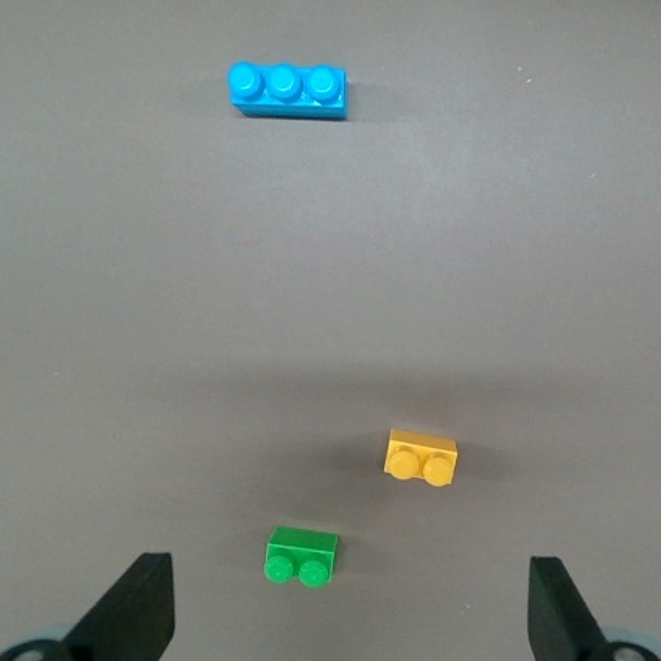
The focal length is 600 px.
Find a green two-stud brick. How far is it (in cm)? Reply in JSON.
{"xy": [302, 557], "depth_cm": 55.2}
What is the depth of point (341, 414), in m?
0.575
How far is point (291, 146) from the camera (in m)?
0.540
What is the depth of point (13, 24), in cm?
52.3
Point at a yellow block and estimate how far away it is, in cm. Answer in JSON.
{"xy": [420, 458], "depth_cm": 53.9}
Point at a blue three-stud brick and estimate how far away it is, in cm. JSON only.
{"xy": [288, 87], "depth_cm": 48.5}
